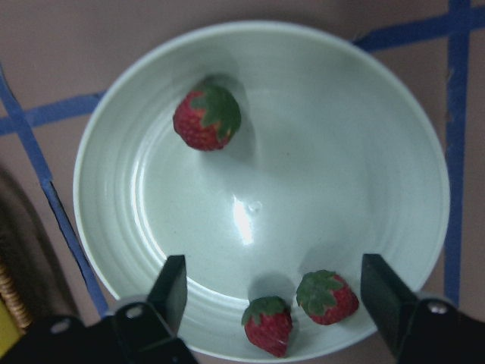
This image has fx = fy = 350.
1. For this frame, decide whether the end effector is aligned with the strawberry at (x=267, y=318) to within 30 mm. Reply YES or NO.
NO.
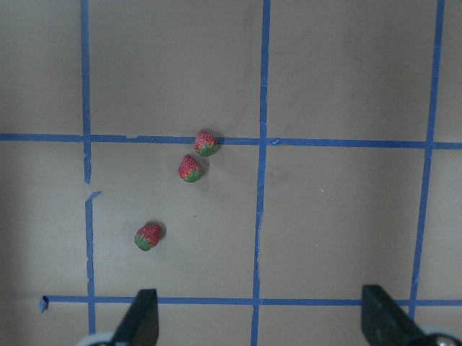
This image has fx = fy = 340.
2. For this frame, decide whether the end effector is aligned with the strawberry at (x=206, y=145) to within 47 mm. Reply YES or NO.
NO.
